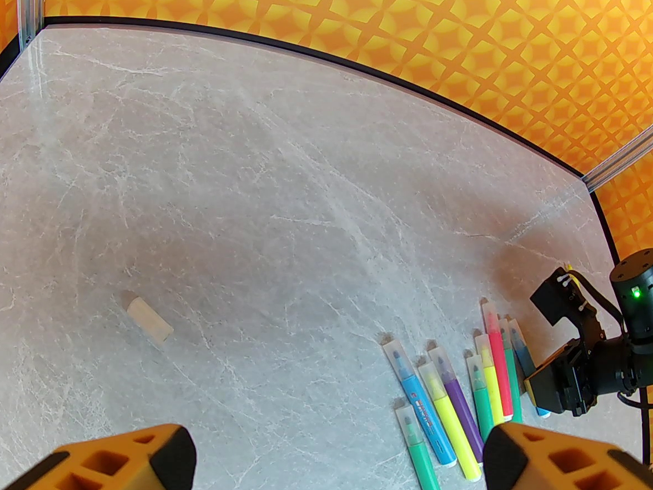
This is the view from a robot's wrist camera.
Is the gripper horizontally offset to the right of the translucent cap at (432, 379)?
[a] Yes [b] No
[b]
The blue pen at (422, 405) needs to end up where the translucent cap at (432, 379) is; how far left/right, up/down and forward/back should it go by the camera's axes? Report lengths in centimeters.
1.2 centimetres right, 1.7 centimetres up, 1.8 centimetres forward
